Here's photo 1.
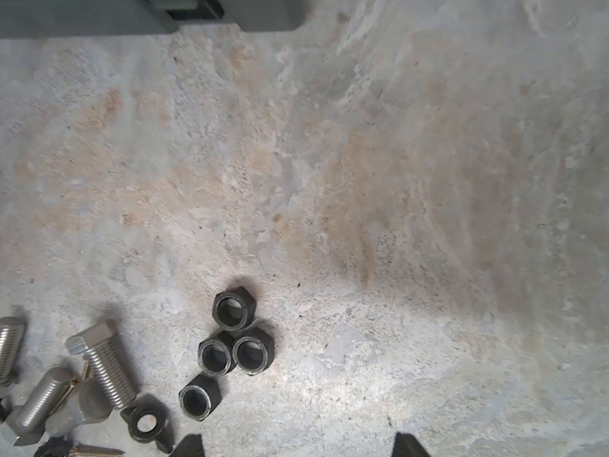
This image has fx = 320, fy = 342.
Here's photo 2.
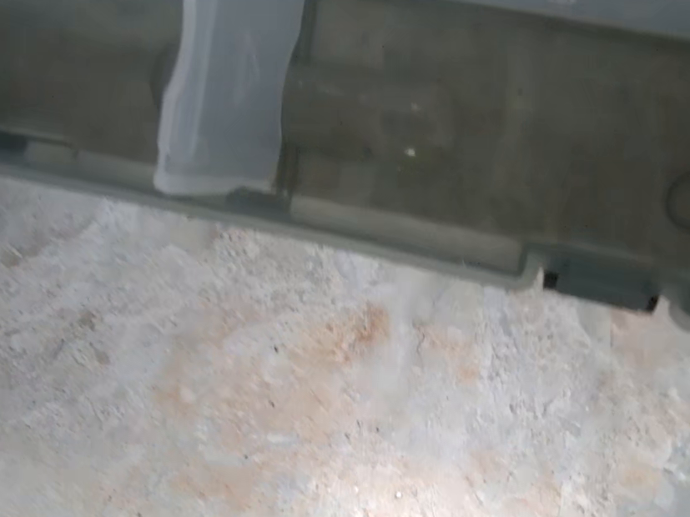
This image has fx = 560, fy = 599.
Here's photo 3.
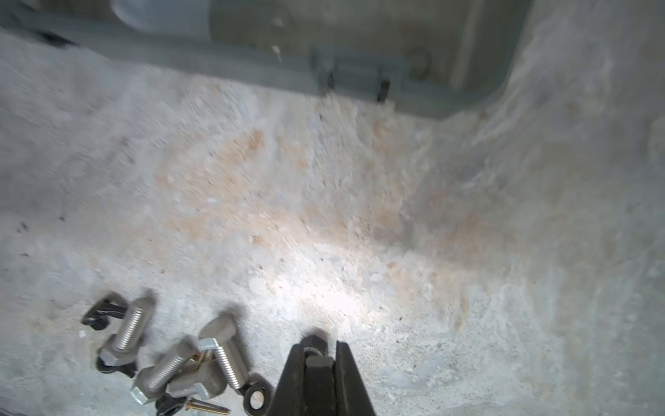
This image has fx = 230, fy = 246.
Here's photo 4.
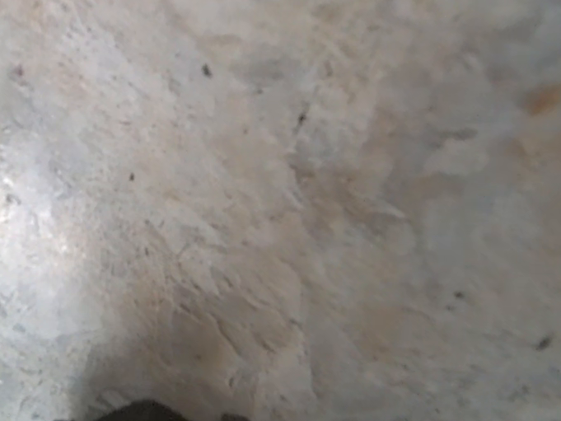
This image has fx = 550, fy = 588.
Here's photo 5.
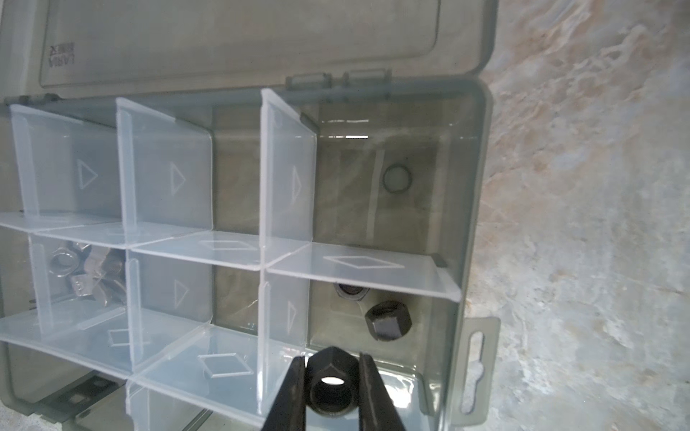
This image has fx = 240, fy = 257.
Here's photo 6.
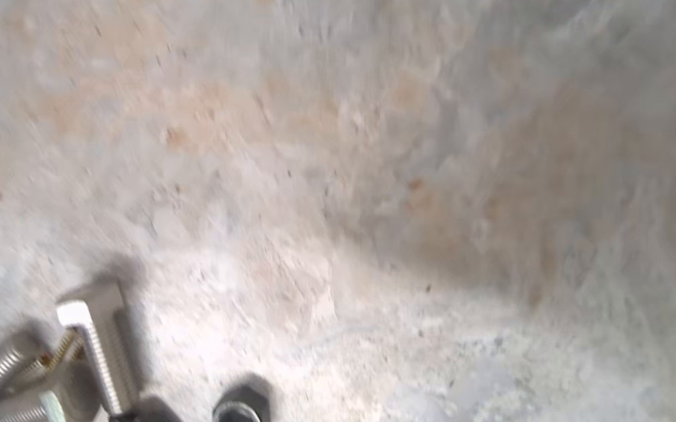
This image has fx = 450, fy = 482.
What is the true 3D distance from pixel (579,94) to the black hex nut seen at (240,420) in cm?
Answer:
Around 16.2 centimetres.
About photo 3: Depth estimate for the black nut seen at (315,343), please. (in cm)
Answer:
It's about 16.8 centimetres away.
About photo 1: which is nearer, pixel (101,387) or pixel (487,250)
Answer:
Pixel (487,250) is closer to the camera.
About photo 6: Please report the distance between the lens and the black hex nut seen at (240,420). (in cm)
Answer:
Close to 17.4 centimetres.
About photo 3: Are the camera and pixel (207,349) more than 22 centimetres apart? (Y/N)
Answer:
N.
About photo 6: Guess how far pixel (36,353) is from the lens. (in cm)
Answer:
Around 18.2 centimetres.
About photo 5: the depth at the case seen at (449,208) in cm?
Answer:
Approximately 12.7 centimetres.
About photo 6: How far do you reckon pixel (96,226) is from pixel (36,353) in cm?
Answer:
Best guess: 6.1 centimetres.
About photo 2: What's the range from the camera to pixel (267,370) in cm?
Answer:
Maybe 19.7 centimetres.
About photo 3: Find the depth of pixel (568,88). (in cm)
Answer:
Looks like 11.7 centimetres.
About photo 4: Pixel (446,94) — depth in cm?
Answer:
That's 8.4 centimetres.
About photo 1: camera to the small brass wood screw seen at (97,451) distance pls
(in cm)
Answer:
That's 20.5 centimetres.
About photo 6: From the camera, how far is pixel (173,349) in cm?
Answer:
Roughly 18.1 centimetres.
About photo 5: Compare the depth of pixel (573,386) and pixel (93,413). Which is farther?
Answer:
Looks like pixel (93,413).
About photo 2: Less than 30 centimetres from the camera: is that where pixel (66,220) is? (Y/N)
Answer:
Y.
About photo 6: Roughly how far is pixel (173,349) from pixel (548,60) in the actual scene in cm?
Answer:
roughly 17.1 centimetres
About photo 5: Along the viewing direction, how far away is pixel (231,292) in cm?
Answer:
That's 16.8 centimetres.
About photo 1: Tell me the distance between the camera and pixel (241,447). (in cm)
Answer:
18.1 centimetres from the camera.
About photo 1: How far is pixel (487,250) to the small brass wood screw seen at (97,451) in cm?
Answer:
Estimated: 27.3 centimetres.
